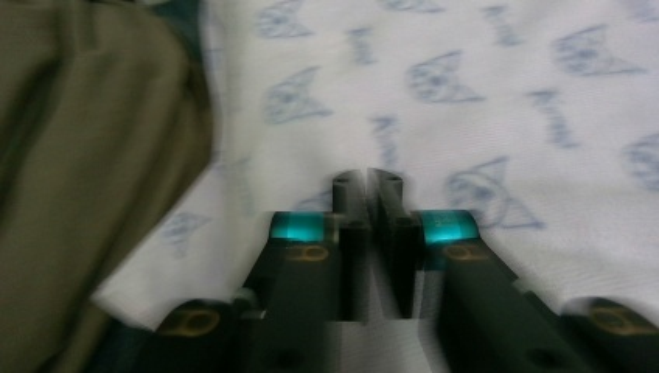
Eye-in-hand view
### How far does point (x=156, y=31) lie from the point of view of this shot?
25.9 centimeters

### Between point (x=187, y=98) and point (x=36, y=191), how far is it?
10.8 centimeters

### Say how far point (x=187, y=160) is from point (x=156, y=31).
11.9 centimeters

